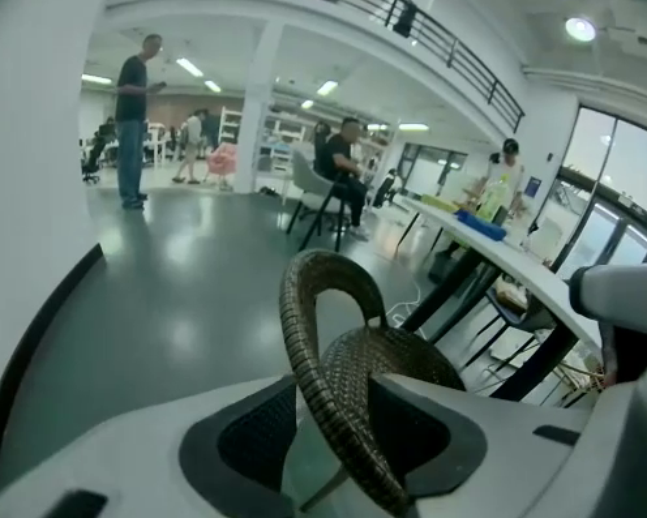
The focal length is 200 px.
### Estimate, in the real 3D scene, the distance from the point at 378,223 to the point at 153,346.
~10.9 feet

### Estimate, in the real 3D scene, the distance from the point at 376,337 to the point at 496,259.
~1.3 feet

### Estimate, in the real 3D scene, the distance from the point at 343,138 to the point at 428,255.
~6.2 feet

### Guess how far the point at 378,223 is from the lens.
Somewhere near 10.9 feet.

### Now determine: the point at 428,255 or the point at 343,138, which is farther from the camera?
The point at 428,255 is deeper.

